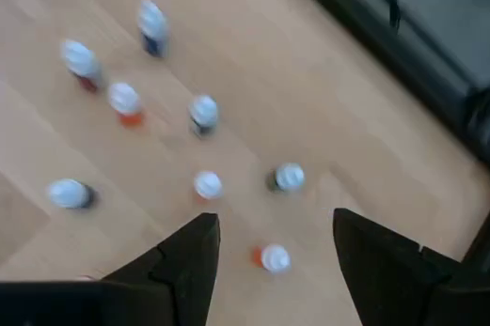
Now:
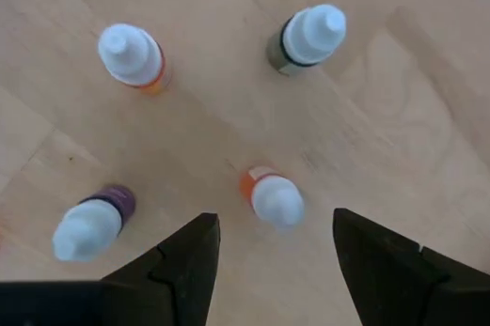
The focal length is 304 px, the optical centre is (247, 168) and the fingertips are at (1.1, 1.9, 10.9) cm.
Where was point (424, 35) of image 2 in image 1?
[348, 175]
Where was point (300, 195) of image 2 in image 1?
[289, 253]
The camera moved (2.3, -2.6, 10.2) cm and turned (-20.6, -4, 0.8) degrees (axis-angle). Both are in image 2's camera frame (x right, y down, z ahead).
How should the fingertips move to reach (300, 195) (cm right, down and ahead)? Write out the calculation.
Match in image 1: (289, 253)
Lens distortion: small
With the camera's turn undone = (289, 253) rotated by (20.6, 4, -0.8) degrees = (310, 141)
Parallax in y = 141 - 195 = -54 px
Pixels from centre = 141 - 168 = -27 px
Depth = (focal length * move down - pixels from centre * move ahead) / parallax = (304 * (-2.6) - (-27) * 10.2) / (-54) = (-790.4 - (-275.4)) / (-54) = -515 / (-54) = 9.5 cm
Right of the camera = (x - centre x) * depth / focal length = (300 - 247) * 9.5 / 304 = 1.7 cm
Down from the camera = (y - centre y) * depth / focal length = (195 - 168) * 9.5 / 304 = 0.8 cm
From the fingertips = (right, down, depth) - fingertips = (1.7, 0.8, 9.5) - (1.1, 1.9, 10.9) = (0.6, -1.1, -1.4) cm
Is that point where the fingertips would close? maybe
